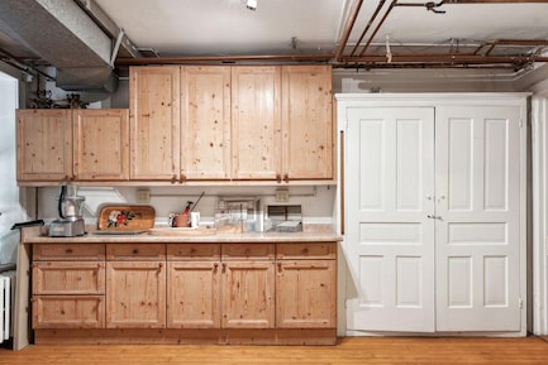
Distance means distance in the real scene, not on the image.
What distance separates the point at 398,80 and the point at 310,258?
2055mm

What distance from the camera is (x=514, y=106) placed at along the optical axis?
3.54m

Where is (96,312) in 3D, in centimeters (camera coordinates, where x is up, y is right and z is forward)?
(-113, -154, 342)

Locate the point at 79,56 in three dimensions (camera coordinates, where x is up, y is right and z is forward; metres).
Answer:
(0.99, -1.53, 3.16)

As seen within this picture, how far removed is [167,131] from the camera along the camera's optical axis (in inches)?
145

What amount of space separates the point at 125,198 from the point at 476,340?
11.8 ft

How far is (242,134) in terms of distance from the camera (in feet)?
12.1

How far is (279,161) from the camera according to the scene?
3.65 m

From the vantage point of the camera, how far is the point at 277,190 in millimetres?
4000

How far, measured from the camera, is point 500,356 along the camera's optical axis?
3091mm

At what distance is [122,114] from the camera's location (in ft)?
12.1

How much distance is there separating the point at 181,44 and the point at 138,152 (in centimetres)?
107

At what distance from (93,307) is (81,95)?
2.06 m

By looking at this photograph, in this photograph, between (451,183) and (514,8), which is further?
(451,183)

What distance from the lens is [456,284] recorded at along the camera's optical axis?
3.51 m

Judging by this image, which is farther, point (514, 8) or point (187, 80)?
point (187, 80)

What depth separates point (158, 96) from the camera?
370 cm

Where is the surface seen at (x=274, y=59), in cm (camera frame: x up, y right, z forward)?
(118, 0, 384)

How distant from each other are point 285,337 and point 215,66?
2.54 m

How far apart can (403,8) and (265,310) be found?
267 centimetres

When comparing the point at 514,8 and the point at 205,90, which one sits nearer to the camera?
the point at 514,8
